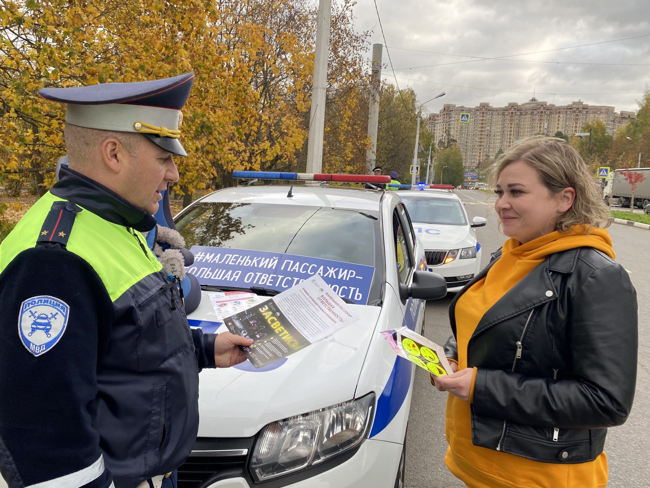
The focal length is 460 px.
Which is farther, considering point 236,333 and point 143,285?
point 236,333

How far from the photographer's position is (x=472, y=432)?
1472 mm

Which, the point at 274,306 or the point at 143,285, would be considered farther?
the point at 274,306

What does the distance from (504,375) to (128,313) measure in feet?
3.49

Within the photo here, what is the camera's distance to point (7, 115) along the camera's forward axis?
4929 millimetres

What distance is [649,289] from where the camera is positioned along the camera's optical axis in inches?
306

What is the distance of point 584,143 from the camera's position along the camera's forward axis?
6221 centimetres

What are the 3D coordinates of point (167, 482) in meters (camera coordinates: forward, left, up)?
(1.26, 0.44, -0.66)

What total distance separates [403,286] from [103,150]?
206 centimetres

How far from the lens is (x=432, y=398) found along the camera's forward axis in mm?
3817

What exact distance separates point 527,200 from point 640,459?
8.88 ft

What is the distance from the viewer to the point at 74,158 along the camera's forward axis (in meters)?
1.05

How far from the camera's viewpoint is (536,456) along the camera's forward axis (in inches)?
54.1

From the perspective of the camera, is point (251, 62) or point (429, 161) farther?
point (429, 161)

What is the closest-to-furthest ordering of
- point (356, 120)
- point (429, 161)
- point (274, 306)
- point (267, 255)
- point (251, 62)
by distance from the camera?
point (274, 306)
point (267, 255)
point (251, 62)
point (356, 120)
point (429, 161)

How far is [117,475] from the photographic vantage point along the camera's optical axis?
40.1 inches

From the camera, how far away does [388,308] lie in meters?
2.41

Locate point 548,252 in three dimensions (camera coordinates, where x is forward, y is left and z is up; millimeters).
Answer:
(1373, -671, -26)

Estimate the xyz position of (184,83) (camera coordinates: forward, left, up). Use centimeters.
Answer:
(121, 38, 43)

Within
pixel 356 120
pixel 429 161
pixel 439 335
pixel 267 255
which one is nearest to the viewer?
pixel 267 255

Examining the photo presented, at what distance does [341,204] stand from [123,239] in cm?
226

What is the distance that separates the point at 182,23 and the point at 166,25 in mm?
716

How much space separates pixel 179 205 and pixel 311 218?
15973mm
